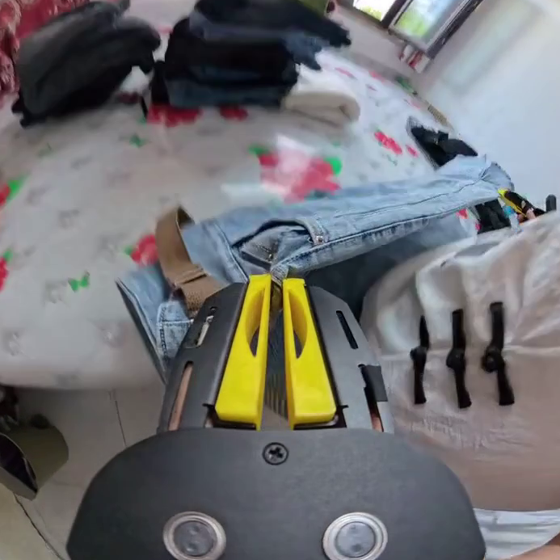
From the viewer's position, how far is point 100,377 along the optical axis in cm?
26.0

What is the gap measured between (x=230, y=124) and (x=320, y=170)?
27.4cm

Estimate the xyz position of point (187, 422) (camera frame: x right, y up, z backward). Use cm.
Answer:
(-2.8, -4.2, -5.7)

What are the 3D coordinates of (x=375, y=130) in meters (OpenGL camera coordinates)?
(0.407, 0.638, -0.799)

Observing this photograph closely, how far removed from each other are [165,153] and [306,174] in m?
0.340

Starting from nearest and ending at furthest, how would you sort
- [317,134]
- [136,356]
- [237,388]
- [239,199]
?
[237,388] < [136,356] < [239,199] < [317,134]

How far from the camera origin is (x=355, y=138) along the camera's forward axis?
2.280 feet

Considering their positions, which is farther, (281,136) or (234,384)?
(281,136)

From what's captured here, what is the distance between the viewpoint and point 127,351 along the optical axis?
280 mm

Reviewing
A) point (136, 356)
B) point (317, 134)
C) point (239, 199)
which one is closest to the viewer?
point (136, 356)

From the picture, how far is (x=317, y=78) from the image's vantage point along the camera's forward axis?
62.1 centimetres

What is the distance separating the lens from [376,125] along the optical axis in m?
0.827

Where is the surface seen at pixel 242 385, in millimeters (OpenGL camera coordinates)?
(-12, -34, -69)

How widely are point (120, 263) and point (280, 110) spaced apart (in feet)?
2.178

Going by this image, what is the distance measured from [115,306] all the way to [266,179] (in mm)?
392

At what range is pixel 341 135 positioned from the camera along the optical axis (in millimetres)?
671

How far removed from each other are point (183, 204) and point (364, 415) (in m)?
0.437

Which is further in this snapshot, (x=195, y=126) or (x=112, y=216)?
(x=195, y=126)

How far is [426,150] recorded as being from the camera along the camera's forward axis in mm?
935

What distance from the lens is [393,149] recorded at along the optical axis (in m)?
0.777

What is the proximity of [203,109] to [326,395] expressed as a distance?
2.391ft

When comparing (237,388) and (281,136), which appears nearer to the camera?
(237,388)

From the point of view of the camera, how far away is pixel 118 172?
14.72 inches
